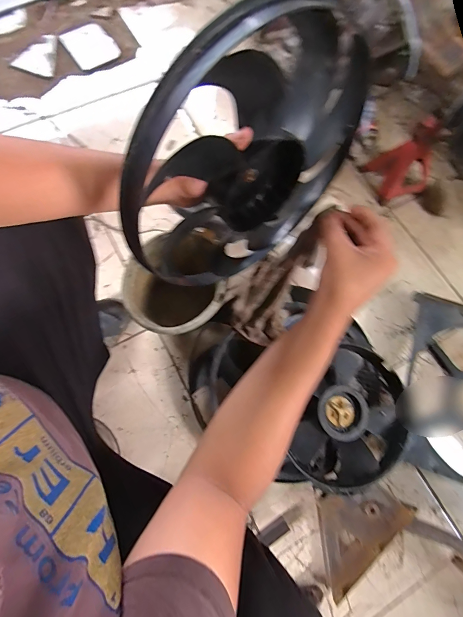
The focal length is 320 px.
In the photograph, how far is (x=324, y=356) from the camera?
365 millimetres

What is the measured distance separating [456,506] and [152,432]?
28.55 inches

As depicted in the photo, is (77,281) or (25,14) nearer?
(77,281)

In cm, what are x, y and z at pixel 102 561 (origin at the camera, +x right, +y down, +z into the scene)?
(-10.6, 20.9, 26.2)

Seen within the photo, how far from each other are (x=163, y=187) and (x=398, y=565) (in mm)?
894

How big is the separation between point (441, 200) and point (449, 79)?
1.140 ft

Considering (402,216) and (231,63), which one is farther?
(402,216)

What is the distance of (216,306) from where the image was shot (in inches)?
27.16

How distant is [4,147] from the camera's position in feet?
1.062

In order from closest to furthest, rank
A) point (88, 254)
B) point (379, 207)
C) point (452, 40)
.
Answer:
point (88, 254), point (452, 40), point (379, 207)

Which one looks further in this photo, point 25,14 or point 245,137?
point 25,14

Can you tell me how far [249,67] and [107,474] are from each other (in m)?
0.547

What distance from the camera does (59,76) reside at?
3.454 feet

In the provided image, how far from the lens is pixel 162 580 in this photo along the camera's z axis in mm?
261

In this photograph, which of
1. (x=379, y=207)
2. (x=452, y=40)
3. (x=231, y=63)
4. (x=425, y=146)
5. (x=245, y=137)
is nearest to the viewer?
(x=231, y=63)

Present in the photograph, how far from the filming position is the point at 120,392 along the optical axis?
0.782 metres

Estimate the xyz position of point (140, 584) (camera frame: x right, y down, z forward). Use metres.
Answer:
(-0.076, 0.230, 0.265)

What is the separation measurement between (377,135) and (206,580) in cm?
116.3

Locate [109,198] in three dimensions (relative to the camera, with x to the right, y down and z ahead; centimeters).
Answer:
(-15.1, -13.6, 39.6)

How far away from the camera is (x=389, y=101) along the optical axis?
3.492 feet

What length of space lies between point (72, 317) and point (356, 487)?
0.638m

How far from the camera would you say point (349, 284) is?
1.179ft

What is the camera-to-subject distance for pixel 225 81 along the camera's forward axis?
298mm
